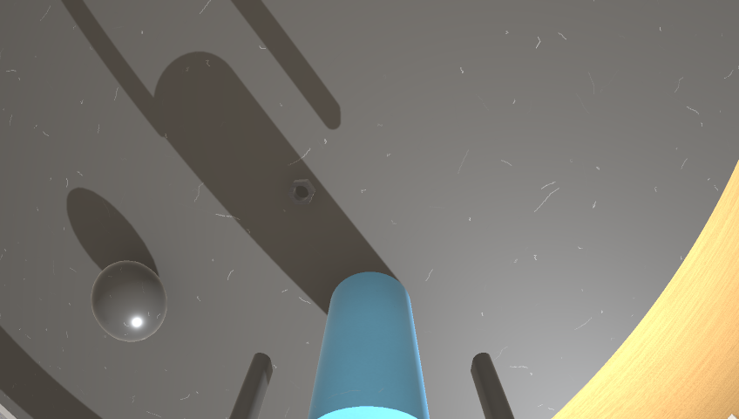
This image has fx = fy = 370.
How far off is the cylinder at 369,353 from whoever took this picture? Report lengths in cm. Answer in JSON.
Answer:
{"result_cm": 11.0}
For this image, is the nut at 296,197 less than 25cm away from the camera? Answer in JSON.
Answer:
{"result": true}
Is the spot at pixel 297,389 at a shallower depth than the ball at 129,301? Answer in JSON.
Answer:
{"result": false}
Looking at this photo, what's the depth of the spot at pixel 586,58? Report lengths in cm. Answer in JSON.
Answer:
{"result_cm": 13.6}
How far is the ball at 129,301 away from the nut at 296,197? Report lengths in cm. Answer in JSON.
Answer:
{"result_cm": 8.9}
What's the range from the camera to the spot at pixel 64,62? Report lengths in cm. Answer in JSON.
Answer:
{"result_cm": 13.6}
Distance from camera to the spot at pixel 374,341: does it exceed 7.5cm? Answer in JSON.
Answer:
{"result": true}
